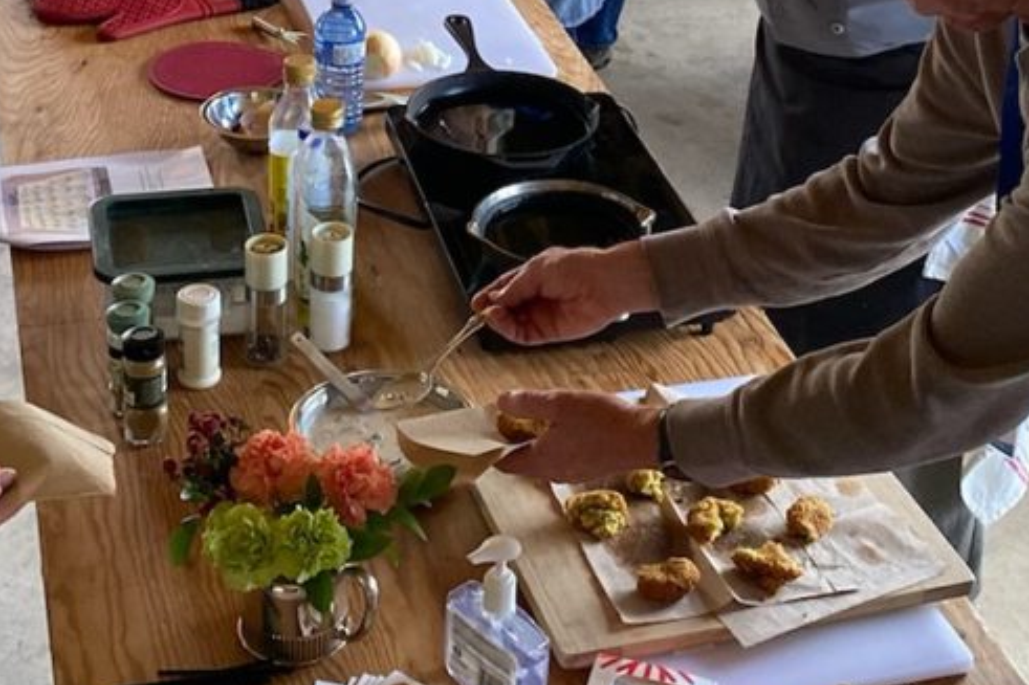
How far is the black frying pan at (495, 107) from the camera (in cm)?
250.2
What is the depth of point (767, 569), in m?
1.839
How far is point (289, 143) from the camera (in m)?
2.402
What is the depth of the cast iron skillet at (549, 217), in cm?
231.6
